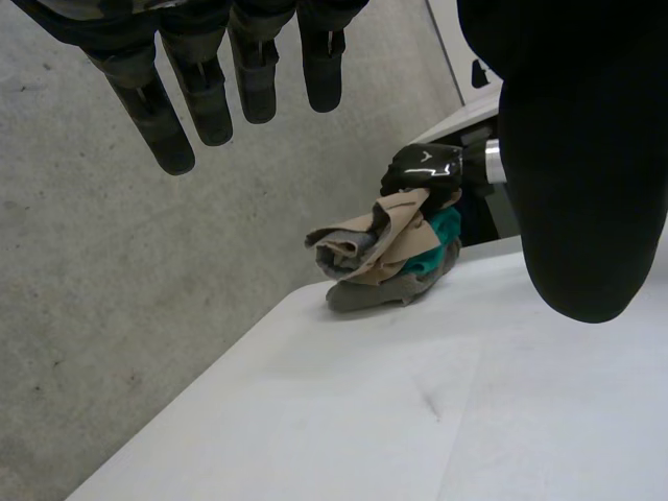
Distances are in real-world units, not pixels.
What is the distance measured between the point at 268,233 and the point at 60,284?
47.5cm

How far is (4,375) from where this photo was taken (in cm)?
55.3

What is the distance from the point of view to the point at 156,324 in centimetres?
73.5

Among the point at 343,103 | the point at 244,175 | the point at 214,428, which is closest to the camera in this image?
the point at 214,428

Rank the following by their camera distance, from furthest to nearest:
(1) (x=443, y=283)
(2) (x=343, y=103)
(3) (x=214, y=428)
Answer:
(2) (x=343, y=103) > (1) (x=443, y=283) > (3) (x=214, y=428)

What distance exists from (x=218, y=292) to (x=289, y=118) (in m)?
0.574

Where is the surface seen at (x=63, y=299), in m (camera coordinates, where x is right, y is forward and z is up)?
(-0.420, 0.627, -0.070)

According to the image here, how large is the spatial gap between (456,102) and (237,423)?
7.524ft

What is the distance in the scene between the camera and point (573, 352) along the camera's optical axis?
15.66 inches

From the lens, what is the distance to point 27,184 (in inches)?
24.45

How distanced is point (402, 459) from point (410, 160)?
43.1cm

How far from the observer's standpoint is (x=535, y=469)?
30.3cm

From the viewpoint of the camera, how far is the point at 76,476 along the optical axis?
0.593 meters

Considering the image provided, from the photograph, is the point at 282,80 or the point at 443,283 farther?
the point at 282,80

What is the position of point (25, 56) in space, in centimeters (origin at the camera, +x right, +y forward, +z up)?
(-49.9, 65.6, 31.9)

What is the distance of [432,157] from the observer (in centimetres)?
63.3

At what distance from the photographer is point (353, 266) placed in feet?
2.079

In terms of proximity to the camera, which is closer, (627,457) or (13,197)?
(627,457)

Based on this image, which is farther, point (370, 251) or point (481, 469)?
point (370, 251)

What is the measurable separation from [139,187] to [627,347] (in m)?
0.776

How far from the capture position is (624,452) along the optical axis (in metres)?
0.286

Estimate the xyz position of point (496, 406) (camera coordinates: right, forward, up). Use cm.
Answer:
(14.9, 37.8, -14.1)

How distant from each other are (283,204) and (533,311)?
0.724m
